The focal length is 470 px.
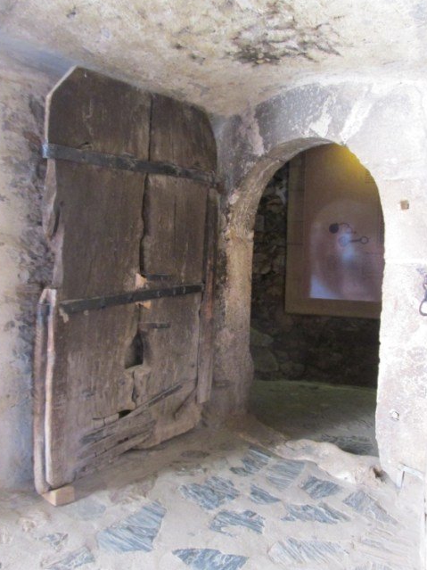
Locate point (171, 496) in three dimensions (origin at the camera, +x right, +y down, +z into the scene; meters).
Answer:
(-0.18, 0.90, 1.99)

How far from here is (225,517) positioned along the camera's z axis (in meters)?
1.86

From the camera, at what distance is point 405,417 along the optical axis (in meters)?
2.03

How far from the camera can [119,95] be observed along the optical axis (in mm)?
2003

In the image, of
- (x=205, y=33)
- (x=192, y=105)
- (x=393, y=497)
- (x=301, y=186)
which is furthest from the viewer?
(x=301, y=186)

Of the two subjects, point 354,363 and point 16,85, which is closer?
point 16,85

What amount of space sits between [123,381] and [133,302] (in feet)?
1.18

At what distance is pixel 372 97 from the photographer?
2024 millimetres

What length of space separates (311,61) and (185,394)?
170 cm

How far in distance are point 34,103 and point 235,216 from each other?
1.21m

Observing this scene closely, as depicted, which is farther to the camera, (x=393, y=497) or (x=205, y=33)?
(x=393, y=497)

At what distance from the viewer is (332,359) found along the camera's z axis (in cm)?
449

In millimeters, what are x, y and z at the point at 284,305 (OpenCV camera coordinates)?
(692, 199, 4539)

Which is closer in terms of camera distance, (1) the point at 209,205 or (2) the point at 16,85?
(2) the point at 16,85

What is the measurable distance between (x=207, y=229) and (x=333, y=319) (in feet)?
7.71

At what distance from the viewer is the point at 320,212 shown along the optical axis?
14.2 feet

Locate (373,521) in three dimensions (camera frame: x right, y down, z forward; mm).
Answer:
(638, 944, 1878)

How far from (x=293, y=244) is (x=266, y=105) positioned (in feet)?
7.11

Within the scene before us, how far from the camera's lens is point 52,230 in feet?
5.93

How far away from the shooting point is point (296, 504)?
1991mm

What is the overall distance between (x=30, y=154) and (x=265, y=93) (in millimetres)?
1159

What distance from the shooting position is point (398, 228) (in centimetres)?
202

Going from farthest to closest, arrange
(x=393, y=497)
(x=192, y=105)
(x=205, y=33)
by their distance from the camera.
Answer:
1. (x=192, y=105)
2. (x=393, y=497)
3. (x=205, y=33)
